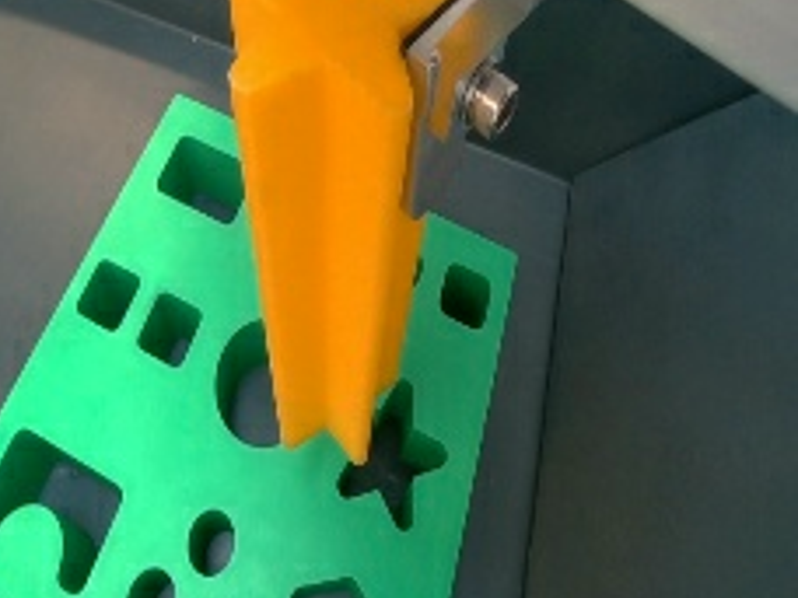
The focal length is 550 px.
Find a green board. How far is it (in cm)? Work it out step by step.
Position in the image: (127, 508)
Edges: (45, 337), (461, 545)
Apparent span = √((461 - 45)² + (545 - 337)²) = 465 px
Real span ≈ 22.8 cm
Distance from the camera = focal length × real span / apparent span = 550 × 22.8 / 465 = 27.0 cm
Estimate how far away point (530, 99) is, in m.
0.383
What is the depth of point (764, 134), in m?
0.306
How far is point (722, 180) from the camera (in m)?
0.314
